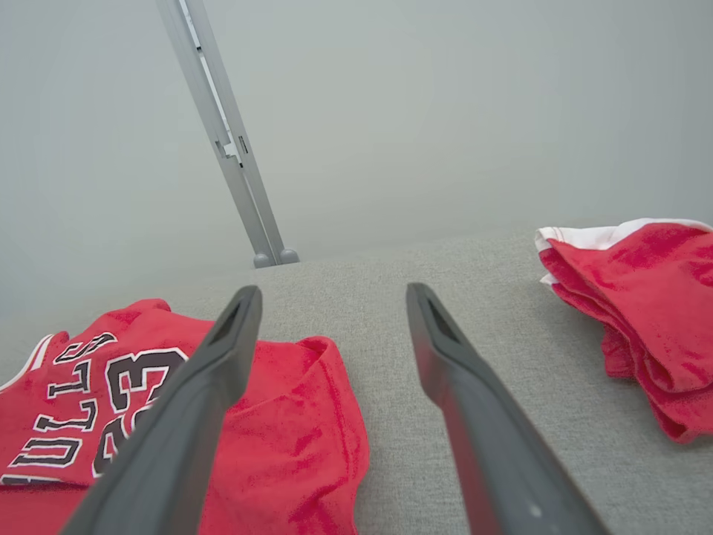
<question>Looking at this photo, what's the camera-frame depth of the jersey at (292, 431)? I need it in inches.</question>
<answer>Maybe 8.9 in.</answer>
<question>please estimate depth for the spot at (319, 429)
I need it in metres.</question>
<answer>Its depth is about 0.233 m.</answer>
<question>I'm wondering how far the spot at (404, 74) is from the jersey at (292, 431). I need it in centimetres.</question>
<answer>Somewhere around 64.1 cm.</answer>
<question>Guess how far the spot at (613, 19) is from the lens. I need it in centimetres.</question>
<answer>62.2 cm from the camera.</answer>
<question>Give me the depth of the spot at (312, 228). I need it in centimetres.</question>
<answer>Roughly 82.1 cm from the viewpoint.</answer>
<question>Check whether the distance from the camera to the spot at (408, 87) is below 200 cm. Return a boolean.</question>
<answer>true</answer>
